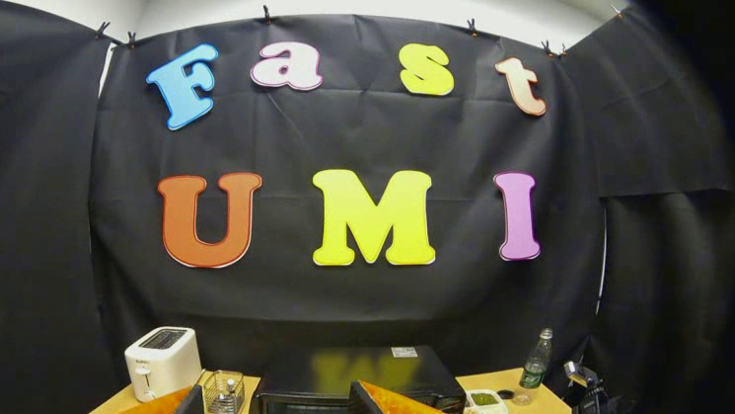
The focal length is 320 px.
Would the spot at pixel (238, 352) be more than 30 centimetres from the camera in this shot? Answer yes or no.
Yes.

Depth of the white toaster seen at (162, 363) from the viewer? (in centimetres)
46.2 centimetres.

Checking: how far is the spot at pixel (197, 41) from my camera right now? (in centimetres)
90.9 centimetres.

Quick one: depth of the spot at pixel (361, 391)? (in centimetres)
12.3 centimetres.

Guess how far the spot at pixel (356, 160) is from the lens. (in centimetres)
91.2 centimetres.

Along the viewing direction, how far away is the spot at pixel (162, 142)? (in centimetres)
83.7 centimetres.

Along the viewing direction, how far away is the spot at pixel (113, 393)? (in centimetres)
60.4 centimetres.

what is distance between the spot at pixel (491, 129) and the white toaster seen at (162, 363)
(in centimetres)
117.3 centimetres.

